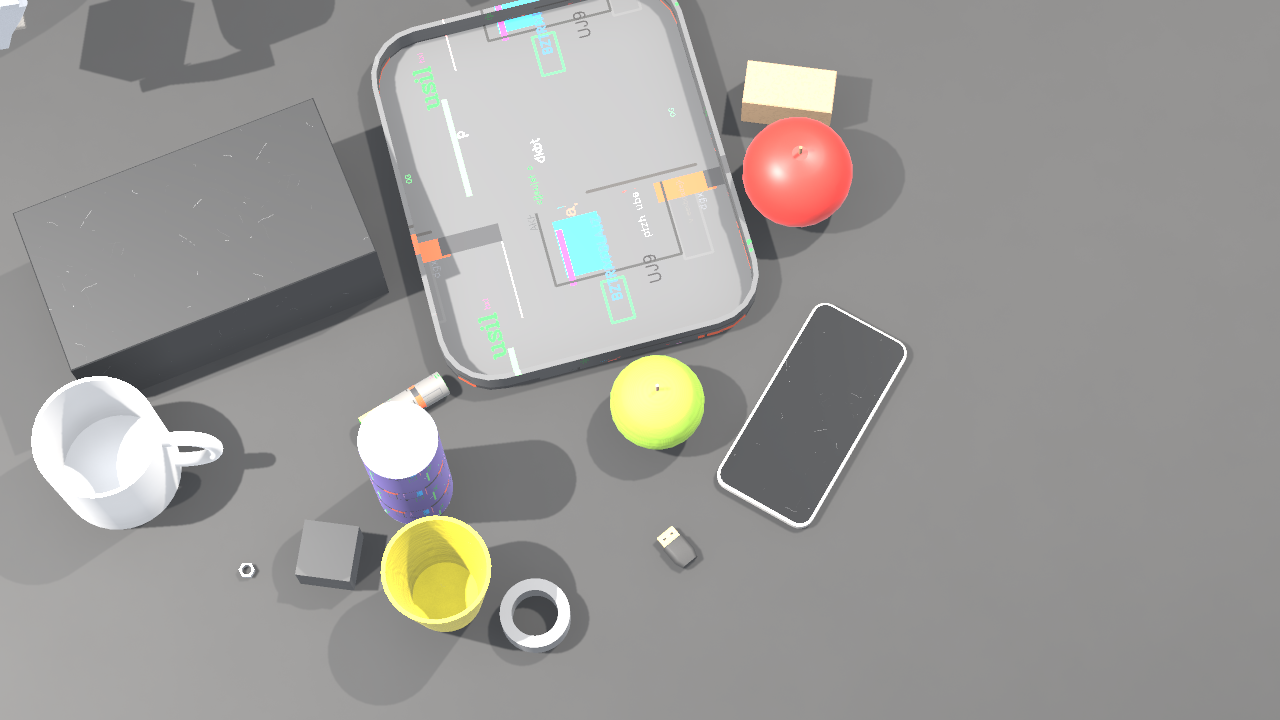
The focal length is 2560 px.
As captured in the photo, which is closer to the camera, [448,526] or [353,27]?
[448,526]

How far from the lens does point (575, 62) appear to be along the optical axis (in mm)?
1895

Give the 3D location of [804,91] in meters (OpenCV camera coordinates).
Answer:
(0.119, -0.194, 1.850)

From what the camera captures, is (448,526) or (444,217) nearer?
(448,526)

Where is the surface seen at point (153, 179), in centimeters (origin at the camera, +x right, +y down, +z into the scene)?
(-33.8, -12.5, 177.8)

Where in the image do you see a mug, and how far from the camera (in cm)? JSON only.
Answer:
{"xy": [111, 451], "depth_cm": 180.7}

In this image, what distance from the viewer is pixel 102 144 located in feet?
6.171

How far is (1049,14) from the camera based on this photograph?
75.06 inches

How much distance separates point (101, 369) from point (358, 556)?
21.8 cm

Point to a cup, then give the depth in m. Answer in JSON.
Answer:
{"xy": [437, 572], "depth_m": 1.779}

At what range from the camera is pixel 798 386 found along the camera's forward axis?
1813mm

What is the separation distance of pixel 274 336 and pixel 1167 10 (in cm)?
70.2

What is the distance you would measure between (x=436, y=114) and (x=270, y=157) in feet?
0.501

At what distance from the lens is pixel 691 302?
6.029 feet

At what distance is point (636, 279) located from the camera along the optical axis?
1.843 metres

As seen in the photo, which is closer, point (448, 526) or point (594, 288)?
point (448, 526)

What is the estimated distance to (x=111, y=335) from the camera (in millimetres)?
1744

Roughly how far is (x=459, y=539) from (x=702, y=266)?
0.905 ft

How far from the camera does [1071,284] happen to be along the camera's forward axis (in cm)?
184.3
